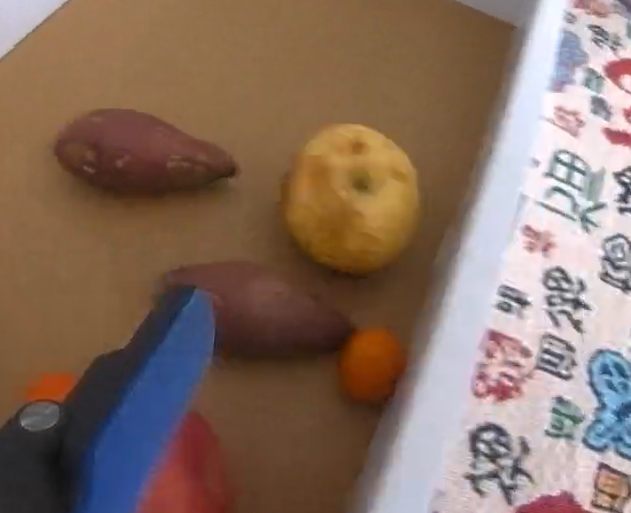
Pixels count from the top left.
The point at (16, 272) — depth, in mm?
264 mm

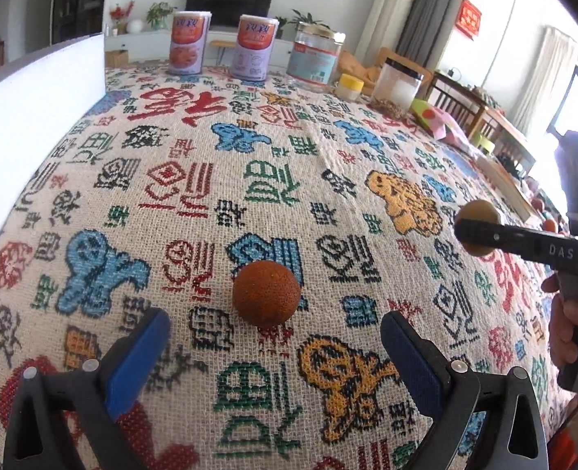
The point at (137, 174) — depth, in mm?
164 mm

